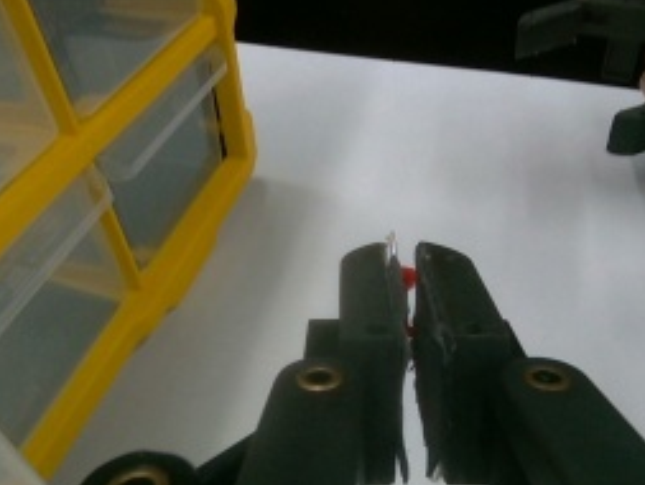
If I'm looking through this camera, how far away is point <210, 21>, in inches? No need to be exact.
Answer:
12 in
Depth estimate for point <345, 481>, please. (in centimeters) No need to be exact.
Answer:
5 cm
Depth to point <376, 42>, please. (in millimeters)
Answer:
659 mm
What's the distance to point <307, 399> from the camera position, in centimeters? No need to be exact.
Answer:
7 cm
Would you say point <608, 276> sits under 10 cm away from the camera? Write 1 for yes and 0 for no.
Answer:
0
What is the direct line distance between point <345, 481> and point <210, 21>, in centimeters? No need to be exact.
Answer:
29 cm
